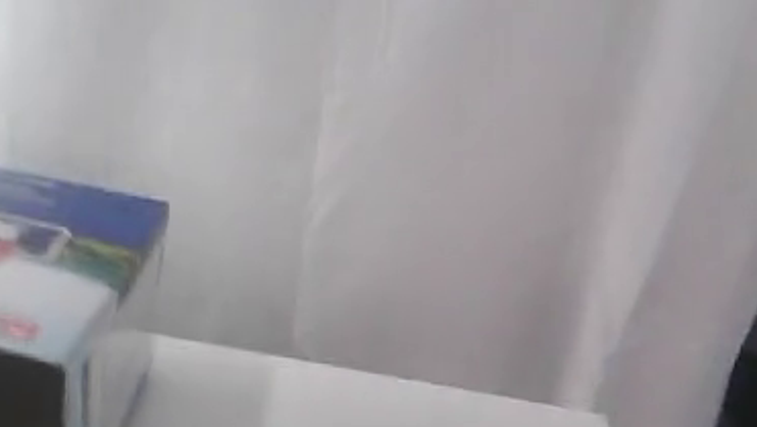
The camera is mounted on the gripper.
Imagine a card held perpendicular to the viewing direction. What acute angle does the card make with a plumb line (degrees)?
20
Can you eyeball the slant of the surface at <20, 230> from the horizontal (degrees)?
2
